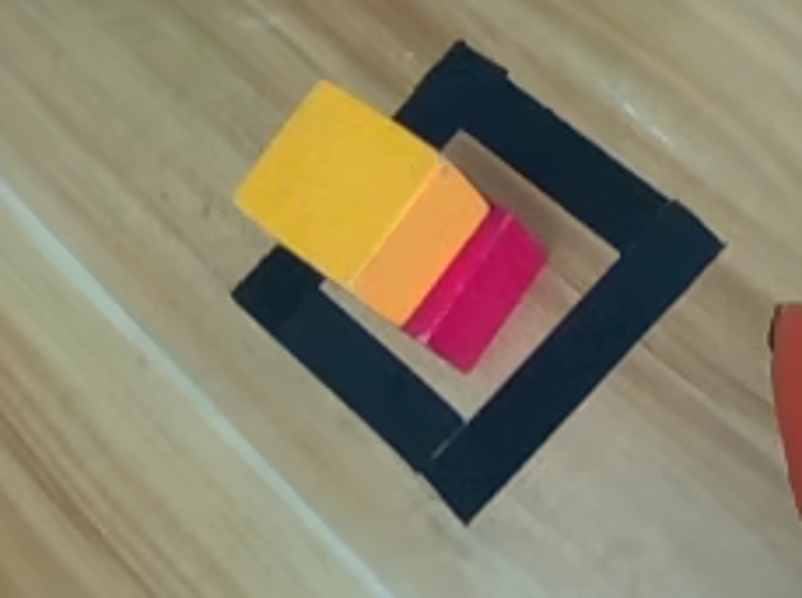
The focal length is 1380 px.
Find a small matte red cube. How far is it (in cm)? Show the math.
Location: (492, 274)
Endpoints: (437, 350), (524, 228)
Apparent size = √((524 − 437)² + (350 − 228)²) = 150 px
Actual size ≈ 3.9 cm
Depth = focal length × actual size / apparent size = 1380 × 3.9 / 150 = 35.9 cm
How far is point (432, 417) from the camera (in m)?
0.382
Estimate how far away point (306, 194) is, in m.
0.325
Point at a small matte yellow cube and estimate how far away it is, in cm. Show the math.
Location: (362, 197)
Endpoints: (277, 136), (448, 264)
Apparent size = √((448 − 277)² + (264 − 136)²) = 214 px
Actual size ≈ 5.2 cm
Depth = focal length × actual size / apparent size = 1380 × 5.2 / 214 = 33.5 cm
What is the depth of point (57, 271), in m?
0.441
